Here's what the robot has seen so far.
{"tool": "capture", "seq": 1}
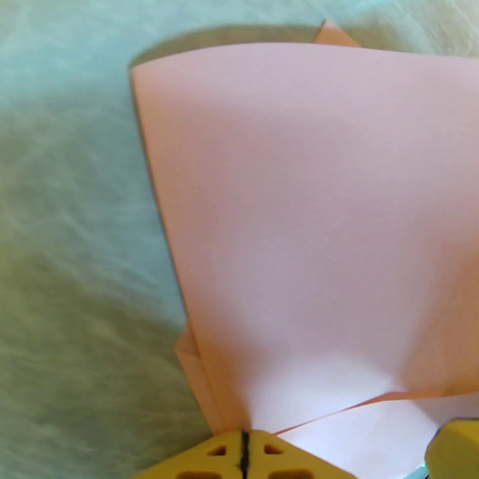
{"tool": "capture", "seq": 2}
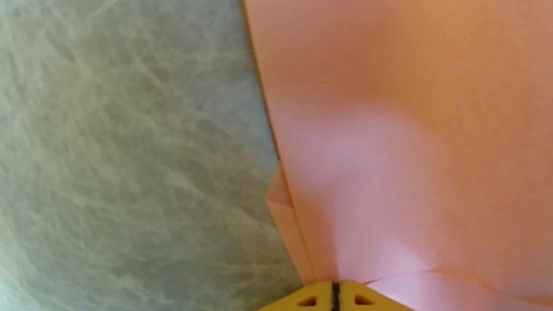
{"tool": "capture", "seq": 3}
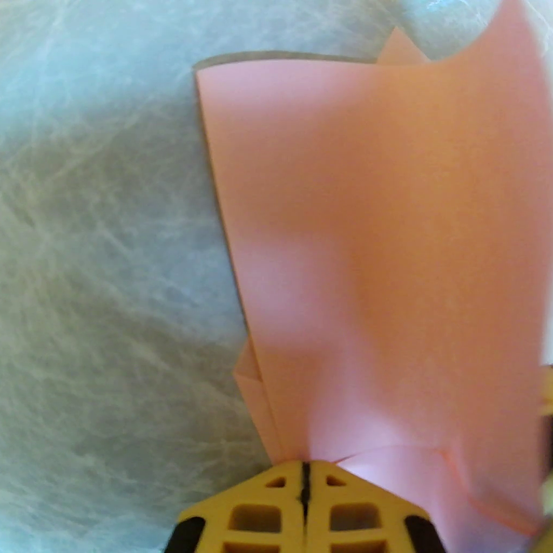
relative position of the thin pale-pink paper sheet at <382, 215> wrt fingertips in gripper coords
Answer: 2.5 centimeters to the right, 6.1 centimeters up and 1.5 centimeters forward from the fingertips.
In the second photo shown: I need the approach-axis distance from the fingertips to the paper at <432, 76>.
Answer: 1.7 centimeters along the approach axis.
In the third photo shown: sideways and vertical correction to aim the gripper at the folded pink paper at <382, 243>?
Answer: 2.6 centimeters to the right and 5.5 centimeters up in the gripper's frame.
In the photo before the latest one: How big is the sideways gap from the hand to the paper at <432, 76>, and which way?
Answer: Roughly 3.3 centimeters to the right for the paper at <432, 76>.
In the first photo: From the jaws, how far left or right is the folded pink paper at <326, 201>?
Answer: About 2.8 centimeters to the right, I think.
